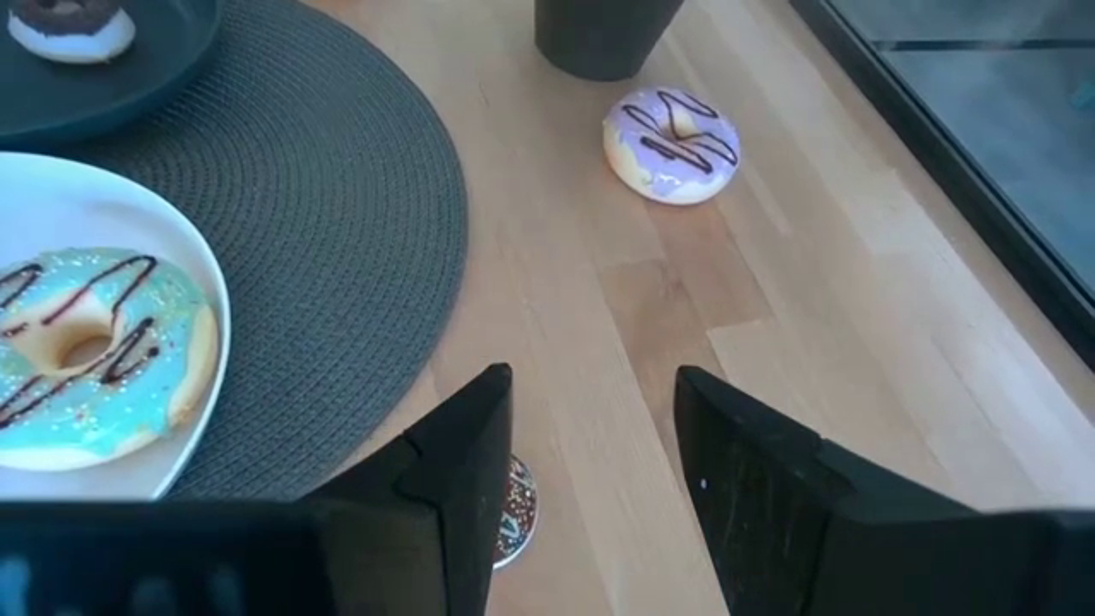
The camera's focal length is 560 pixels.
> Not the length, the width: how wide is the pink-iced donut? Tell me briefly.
3.2 inches or so.
